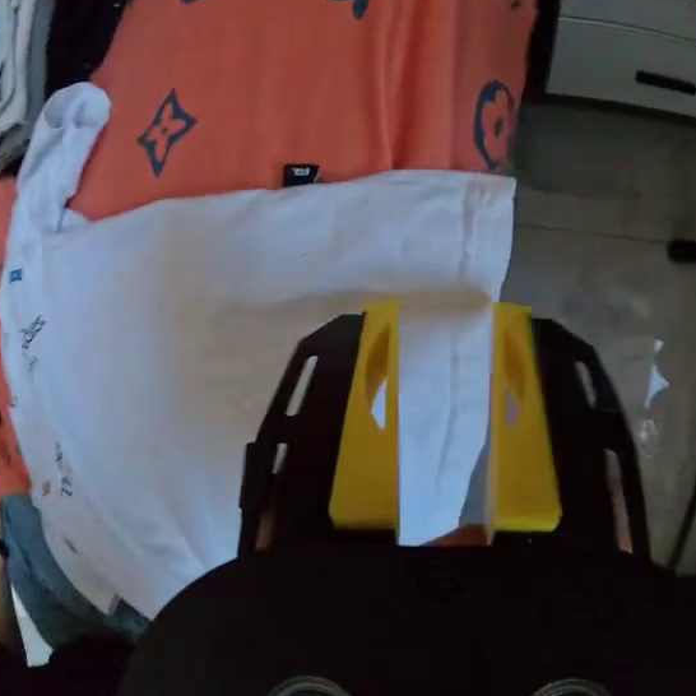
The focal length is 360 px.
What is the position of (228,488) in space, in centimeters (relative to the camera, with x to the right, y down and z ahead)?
(-9.2, 10.5, 26.0)

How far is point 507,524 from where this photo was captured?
5.9 cm

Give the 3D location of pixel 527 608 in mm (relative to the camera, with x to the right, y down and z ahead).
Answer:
(23, 39, 41)

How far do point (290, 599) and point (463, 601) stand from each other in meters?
0.03

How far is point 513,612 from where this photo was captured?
1.63 inches

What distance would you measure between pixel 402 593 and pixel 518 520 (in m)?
0.03

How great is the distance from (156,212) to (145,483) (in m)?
0.23

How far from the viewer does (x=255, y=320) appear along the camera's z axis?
234 mm

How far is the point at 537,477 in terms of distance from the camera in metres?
0.06

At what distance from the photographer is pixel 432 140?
0.729ft

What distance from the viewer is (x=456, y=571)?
0.05 meters

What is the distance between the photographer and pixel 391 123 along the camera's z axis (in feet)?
0.74

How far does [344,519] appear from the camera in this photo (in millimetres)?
65

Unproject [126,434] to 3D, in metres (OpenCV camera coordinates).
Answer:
(-0.204, 0.081, 0.302)

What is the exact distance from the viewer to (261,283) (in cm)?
23.1
